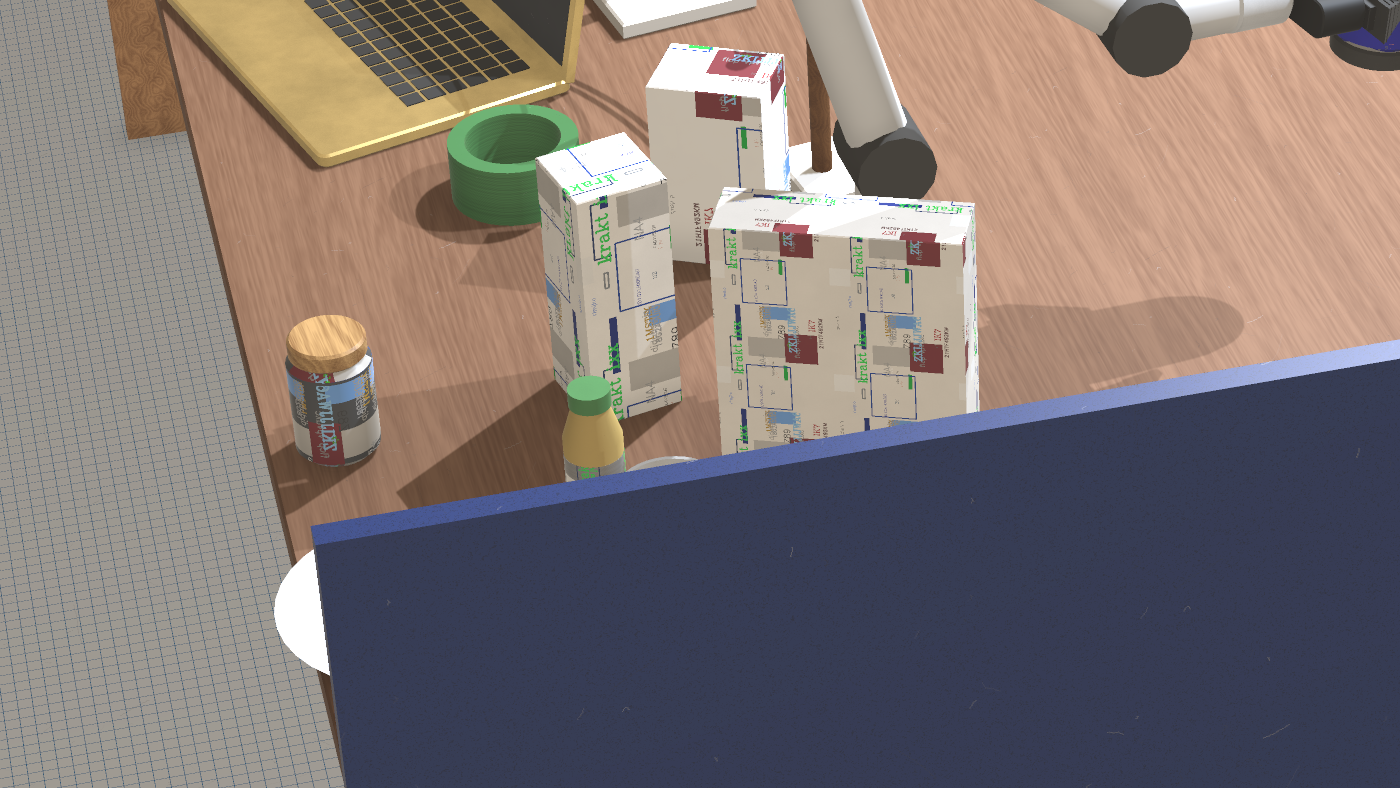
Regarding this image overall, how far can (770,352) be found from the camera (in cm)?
306.2

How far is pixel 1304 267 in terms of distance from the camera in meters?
3.32

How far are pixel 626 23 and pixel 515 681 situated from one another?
3.516 ft

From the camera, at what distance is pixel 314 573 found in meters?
3.04

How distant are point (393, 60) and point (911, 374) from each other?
0.75 meters

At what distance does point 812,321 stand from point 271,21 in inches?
32.59

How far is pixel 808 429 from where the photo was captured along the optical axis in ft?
10.15

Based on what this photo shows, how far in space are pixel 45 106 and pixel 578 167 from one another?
77.28 inches

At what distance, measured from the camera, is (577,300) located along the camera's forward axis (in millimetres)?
3149

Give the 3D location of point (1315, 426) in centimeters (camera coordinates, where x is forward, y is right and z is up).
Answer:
(272.3, 38.0, -2.0)

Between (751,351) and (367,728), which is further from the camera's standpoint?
(751,351)

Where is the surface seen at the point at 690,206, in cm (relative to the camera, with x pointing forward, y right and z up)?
(334.4, -0.7, 14.2)

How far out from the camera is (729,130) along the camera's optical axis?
3294 millimetres

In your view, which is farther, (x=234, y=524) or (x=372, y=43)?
(x=234, y=524)

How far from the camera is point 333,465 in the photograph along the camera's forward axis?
3.17 meters

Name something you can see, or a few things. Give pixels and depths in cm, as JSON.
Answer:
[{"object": "jar", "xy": [332, 391], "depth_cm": 313.2}]

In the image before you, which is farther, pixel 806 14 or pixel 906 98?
pixel 906 98

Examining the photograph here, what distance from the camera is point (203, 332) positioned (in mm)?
4575
